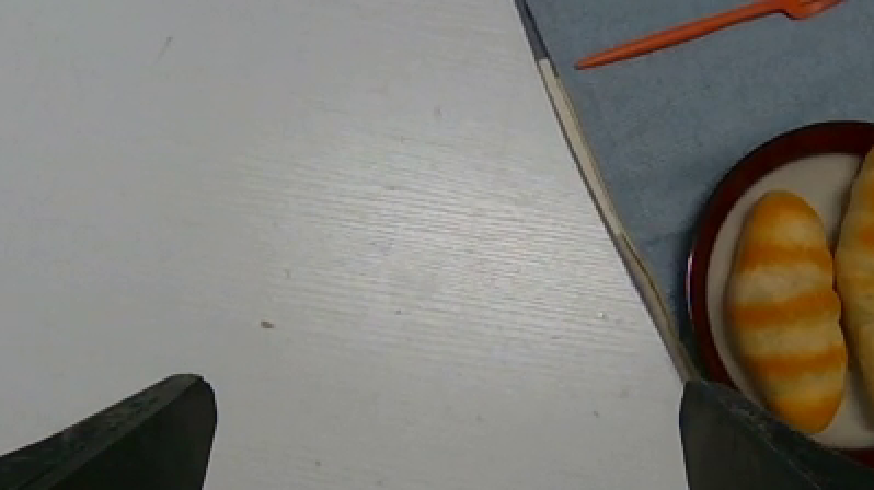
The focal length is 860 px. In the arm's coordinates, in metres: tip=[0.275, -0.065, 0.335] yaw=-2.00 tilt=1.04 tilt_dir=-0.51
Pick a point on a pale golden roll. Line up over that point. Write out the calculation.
Pale golden roll: at (780, 298)
Going straight down, the gripper lands at: (381, 422)
Error right in the image ≈ 0.205 m
Error up in the image ≈ 0.065 m
Image right, in the arm's axes = (cos(yaw), sin(yaw)) = (cos(-2.00), sin(-2.00)) = (-0.416, -0.909)
Image up, in the arm's axes = (-sin(yaw), cos(yaw)) = (0.909, -0.416)
Move = error right * image right + error up * image up = 0.205 * (-0.416, -0.909) + 0.065 * (0.909, -0.416) = (-0.026, -0.213) m
Target = tip + move = (0.275, -0.065) + (-0.026, -0.213) = (0.249, -0.278) m
Length of the move = sqrt((-0.026)^2 + (-0.213)^2) = 0.215 m
Lined up to begin with (within 0.02 m)? 0.215 >= 0.02, so no
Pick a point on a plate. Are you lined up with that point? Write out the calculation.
Plate: at (813, 160)
Going straight down, the gripper lands at: (381, 422)
Error right in the image ≈ 0.247 m
Error up in the image ≈ 0.153 m
Image right, in the arm's axes = (cos(yaw), sin(yaw)) = (cos(-2.00), sin(-2.00)) = (-0.416, -0.909)
Image up, in the arm's axes = (-sin(yaw), cos(yaw)) = (0.909, -0.416)
Move = error right * image right + error up * image up = 0.247 * (-0.416, -0.909) + 0.153 * (0.909, -0.416) = (0.036, -0.288) m
Target = tip + move = (0.275, -0.065) + (0.036, -0.288) = (0.311, -0.353) m
Length of the move = sqrt(0.036^2 + (-0.288)^2) = 0.290 m
Lined up (within 0.02 m)? 0.290 >= 0.02, so no
